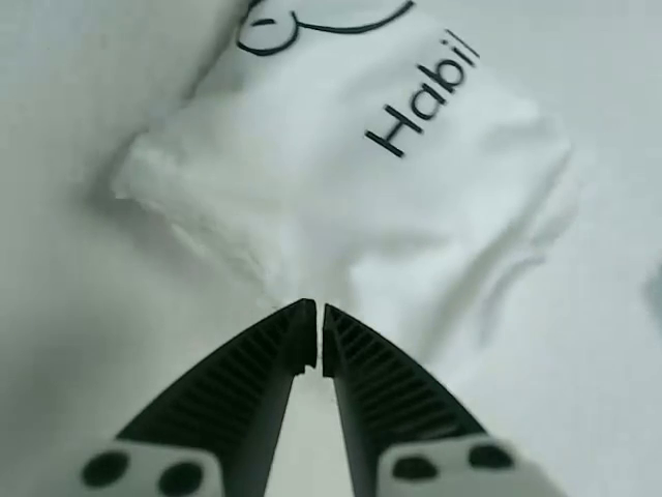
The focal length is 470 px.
| the white shirt at (393, 207) z distance from camera | 216 millimetres |
| depth at point (152, 89) | 218 millimetres |
| viewer distance to point (475, 392) | 221 millimetres |
| point (287, 243) camera depth | 211 millimetres |
| estimated depth of point (461, 347) | 221 millimetres |
